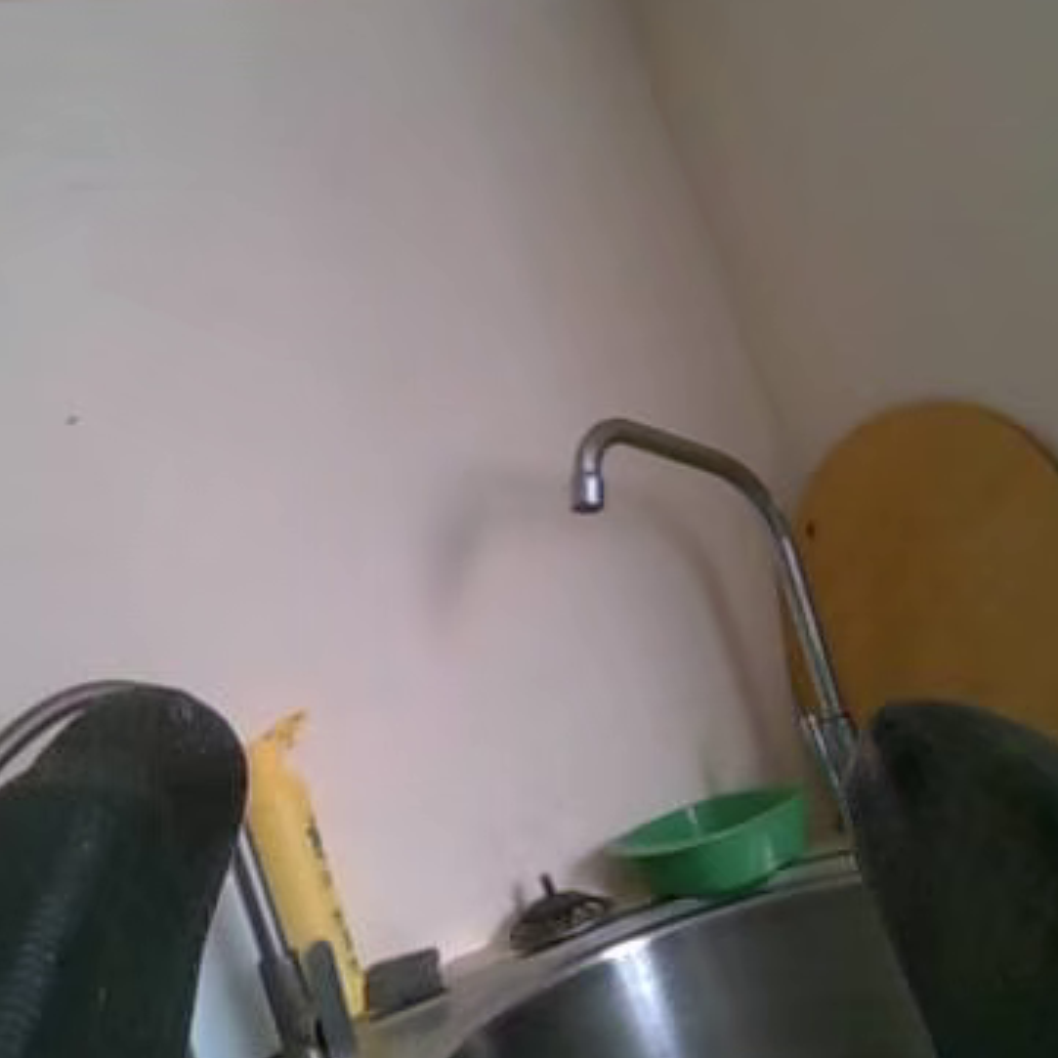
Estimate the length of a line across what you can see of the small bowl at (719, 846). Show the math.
Real span ≈ 11.9 cm
Edge pixels: (637, 867), (804, 825)
Apparent span = sqrt((804 - 637)^2 + (867 - 825)^2) = 172 px
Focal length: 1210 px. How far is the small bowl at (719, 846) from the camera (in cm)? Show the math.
Depth = focal length * real span / apparent span = 1210 * 11.9 / 172 = 83.7 cm
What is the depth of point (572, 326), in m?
0.920
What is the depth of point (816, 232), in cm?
87.2
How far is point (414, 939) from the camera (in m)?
0.842
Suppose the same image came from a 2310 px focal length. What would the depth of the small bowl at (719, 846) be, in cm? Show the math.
Depth = focal length * real span / apparent span = 2310 * 11.9 / 172 = 159.8 cm
